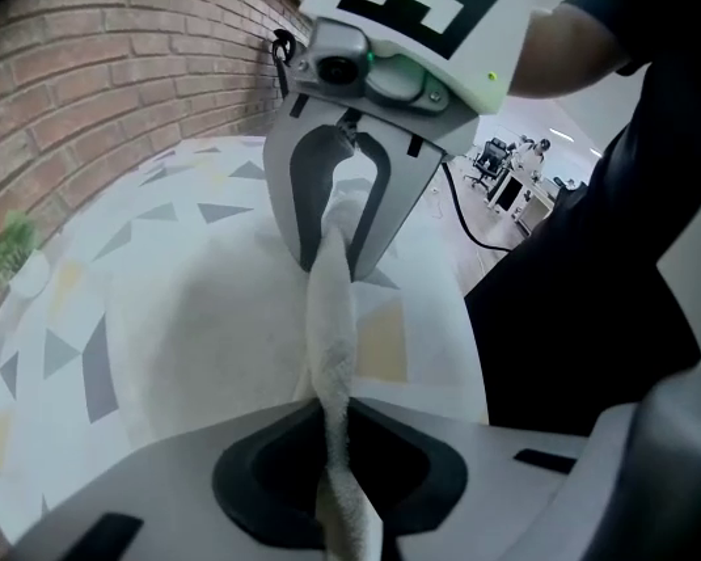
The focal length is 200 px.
In terms of distance to the camera, which is greater: the narrow ridge at pixel (328,321) or the spot at (260,237)?
The spot at (260,237).
Estimate the distance from the camera to the spot at (194,176). No need to be exact.
256 mm.
what is distance of the spot at (279,348) to the camera
No need to be exact.
122 mm.
What's the camera's distance to the spot at (312,150)? No need to be exact.
112 mm.
closer one? the spot at (156,239) / the spot at (228,400)
The spot at (228,400).
